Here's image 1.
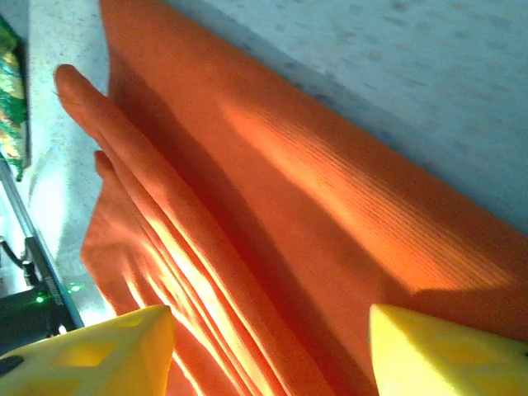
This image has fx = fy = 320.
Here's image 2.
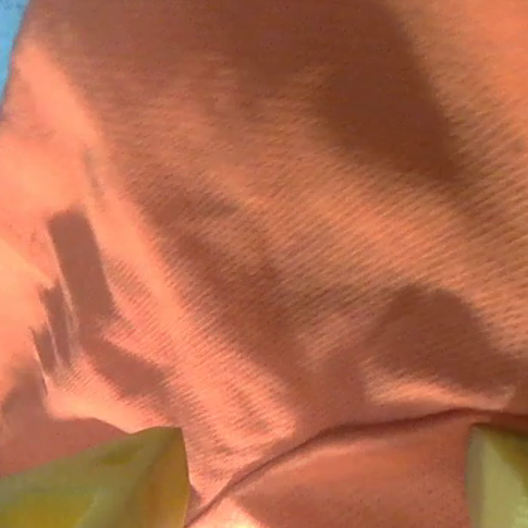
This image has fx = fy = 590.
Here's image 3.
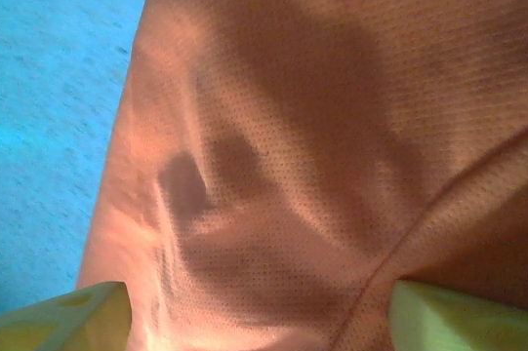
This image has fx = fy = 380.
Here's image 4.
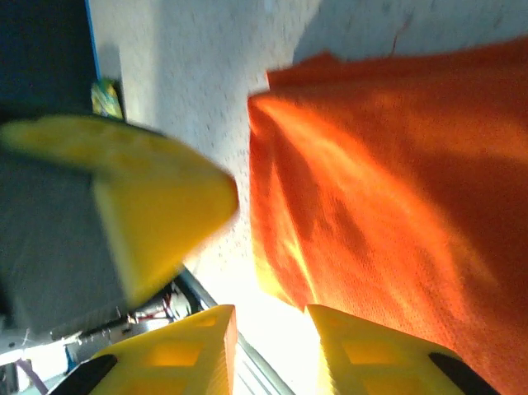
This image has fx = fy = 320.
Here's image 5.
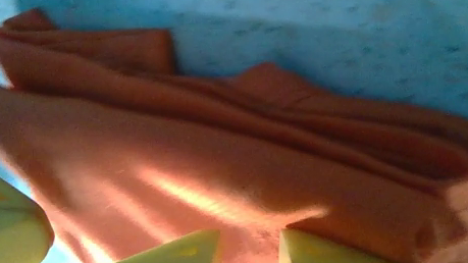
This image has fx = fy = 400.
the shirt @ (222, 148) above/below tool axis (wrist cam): up 2 cm
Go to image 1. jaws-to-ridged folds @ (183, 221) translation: left 3 cm, up 1 cm, forward 4 cm
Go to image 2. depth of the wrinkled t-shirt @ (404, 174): 8 cm
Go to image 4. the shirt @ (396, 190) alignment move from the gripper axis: right 4 cm, up 3 cm
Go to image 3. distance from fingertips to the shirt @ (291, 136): 4 cm
